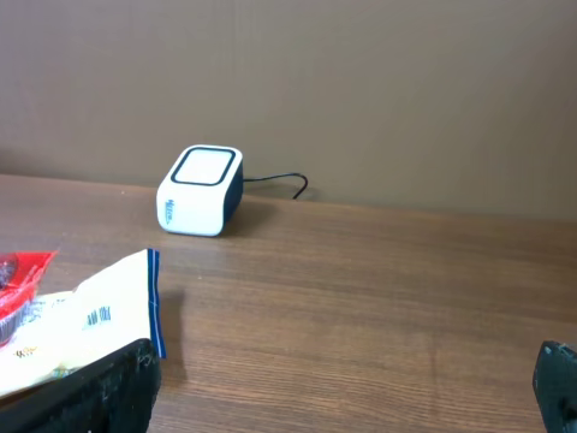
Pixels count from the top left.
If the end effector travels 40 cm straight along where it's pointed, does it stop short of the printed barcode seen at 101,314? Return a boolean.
False
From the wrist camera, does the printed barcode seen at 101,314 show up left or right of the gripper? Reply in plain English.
Going by the photo, left.
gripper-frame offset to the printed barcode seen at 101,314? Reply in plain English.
You'd move 19.4 cm left, 12.6 cm down and 17.1 cm forward.
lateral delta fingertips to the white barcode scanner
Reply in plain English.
That's 18.9 cm left.
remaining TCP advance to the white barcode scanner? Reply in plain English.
Around 38.6 cm forward.
